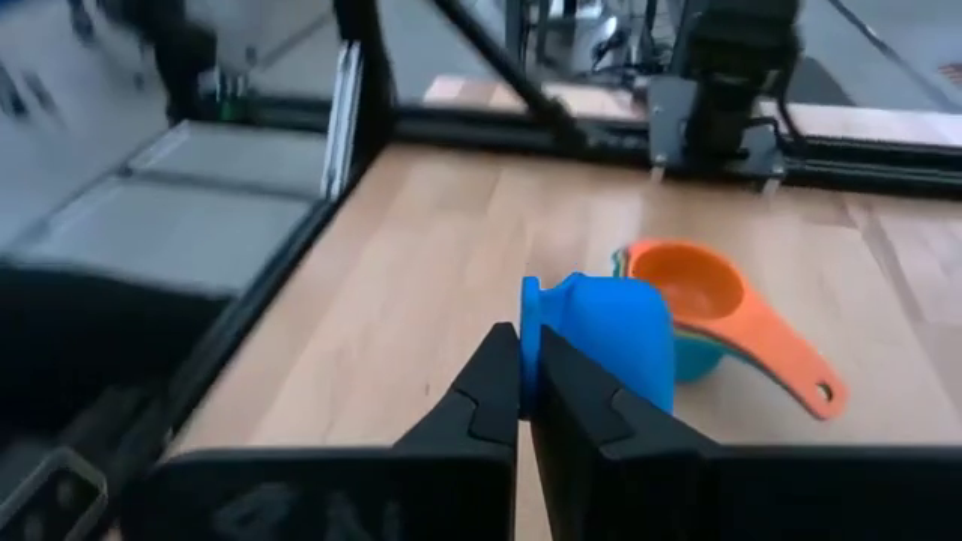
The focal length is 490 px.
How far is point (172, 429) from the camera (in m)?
0.306
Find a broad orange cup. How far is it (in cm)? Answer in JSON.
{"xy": [723, 310], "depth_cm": 29.4}
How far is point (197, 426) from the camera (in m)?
0.308
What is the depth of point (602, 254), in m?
0.413
